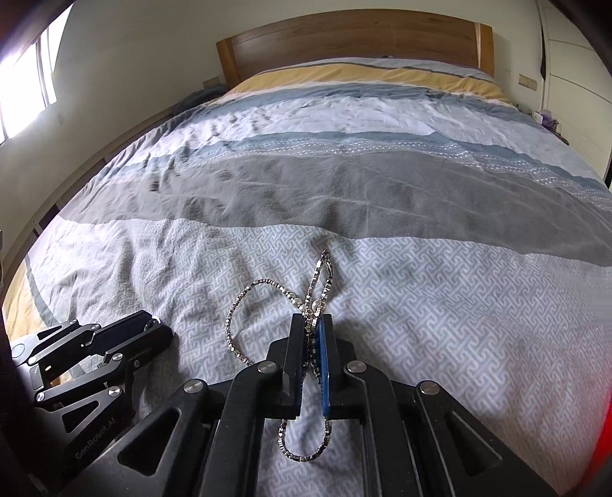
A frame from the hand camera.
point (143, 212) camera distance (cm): 25.6
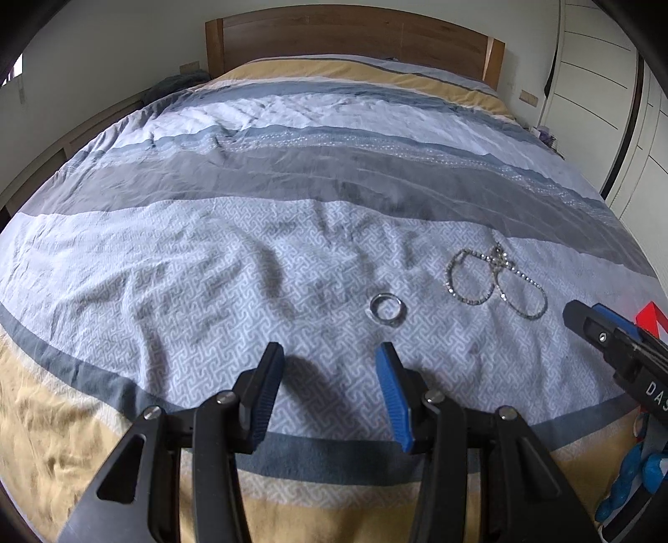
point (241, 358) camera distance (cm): 12.6
